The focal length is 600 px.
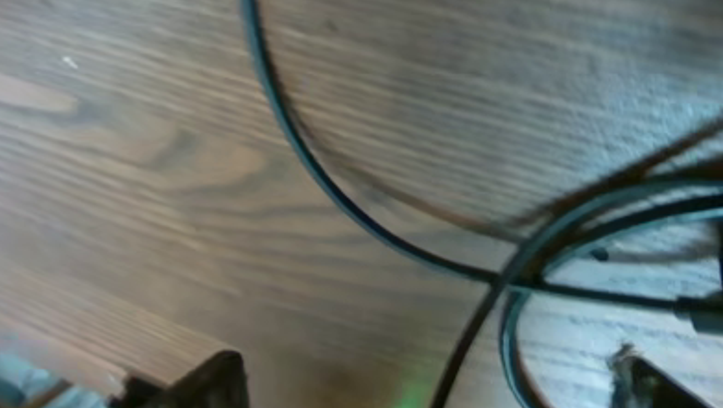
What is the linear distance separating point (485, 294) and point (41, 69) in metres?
0.15

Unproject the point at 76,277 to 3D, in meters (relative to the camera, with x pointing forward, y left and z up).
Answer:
(0.295, 0.130, -0.033)

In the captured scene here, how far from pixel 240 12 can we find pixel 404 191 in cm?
5.8

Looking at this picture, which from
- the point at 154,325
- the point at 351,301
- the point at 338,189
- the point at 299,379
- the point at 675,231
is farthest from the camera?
the point at 154,325

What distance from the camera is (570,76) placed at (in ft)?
0.36

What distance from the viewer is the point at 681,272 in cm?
12.9

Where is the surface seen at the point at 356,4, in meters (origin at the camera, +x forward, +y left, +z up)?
(0.123, 0.001, 0.041)

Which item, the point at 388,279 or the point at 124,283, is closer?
the point at 388,279

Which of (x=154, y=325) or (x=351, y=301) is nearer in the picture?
(x=351, y=301)

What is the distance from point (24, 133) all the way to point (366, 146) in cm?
14.2

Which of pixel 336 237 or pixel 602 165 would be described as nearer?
pixel 602 165

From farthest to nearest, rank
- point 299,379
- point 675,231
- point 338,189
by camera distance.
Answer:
point 299,379
point 338,189
point 675,231

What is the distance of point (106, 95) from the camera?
0.613ft

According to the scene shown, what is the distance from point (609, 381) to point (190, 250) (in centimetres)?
14.8

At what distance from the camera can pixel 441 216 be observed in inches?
6.07

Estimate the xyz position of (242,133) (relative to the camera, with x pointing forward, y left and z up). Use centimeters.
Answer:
(16.9, 3.2, 1.9)

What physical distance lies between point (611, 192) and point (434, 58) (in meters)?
0.05

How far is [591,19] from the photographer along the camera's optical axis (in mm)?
101

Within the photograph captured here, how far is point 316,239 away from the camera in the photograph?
7.32 inches

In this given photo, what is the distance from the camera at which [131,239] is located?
24.2 centimetres

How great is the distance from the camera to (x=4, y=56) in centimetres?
19.8

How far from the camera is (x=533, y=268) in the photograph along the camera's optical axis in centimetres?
14.9

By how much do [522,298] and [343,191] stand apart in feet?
0.18
